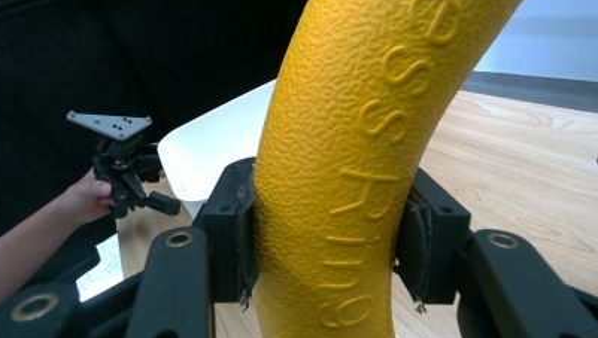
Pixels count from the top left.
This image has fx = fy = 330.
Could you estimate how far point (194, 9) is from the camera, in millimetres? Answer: 1192 mm
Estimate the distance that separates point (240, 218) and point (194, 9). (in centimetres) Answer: 132.9 cm
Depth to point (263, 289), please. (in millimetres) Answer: 84 mm
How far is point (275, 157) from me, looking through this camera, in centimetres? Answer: 7.3 cm
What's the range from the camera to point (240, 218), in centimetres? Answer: 7.2 cm
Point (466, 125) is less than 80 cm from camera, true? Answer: Yep
